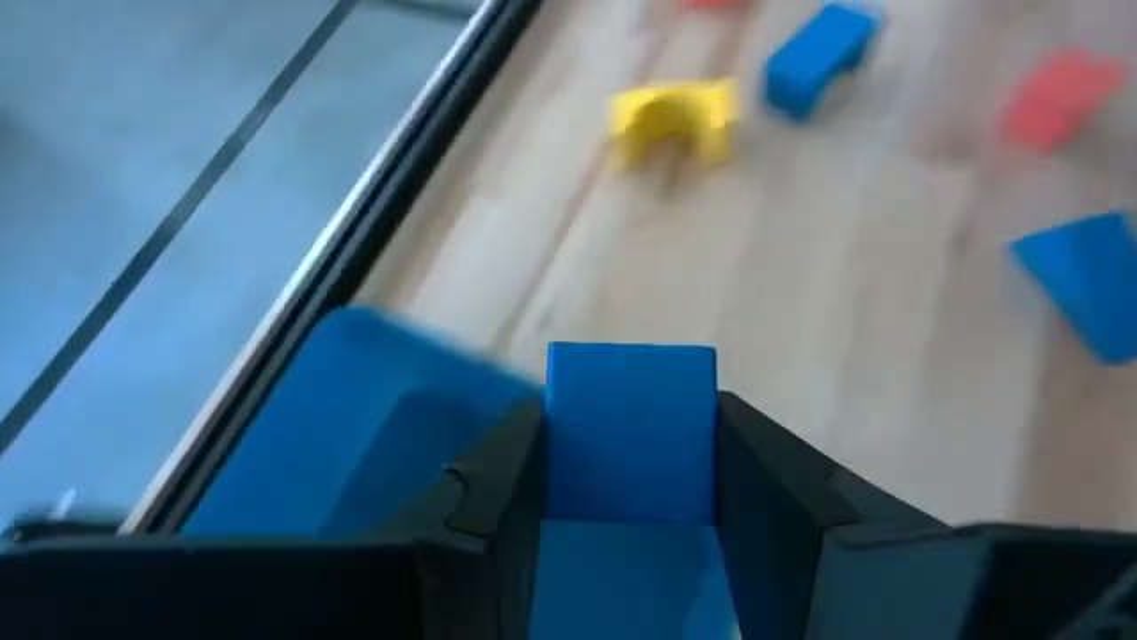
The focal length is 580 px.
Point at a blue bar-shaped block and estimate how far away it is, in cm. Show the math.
Location: (823, 52)
Opposite edges: (797, 35), (837, 74)
Size in the image = sqrt((837 - 797)^2 + (74 - 35)^2) = 56 px
True size: about 3.0 cm
Depth = focal length * true size / size in the image = 580 * 3.0 / 56 = 31.1 cm
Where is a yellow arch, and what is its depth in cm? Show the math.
Location: (688, 109)
Opposite edges: (611, 126), (734, 121)
Size in the image = sqrt((734 - 611)^2 + (126 - 121)^2) = 123 px
True size: about 6.3 cm
Depth = focal length * true size / size in the image = 580 * 6.3 / 123 = 29.7 cm
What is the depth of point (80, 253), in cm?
158.9
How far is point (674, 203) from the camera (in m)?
0.310
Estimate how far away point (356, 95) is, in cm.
166.7
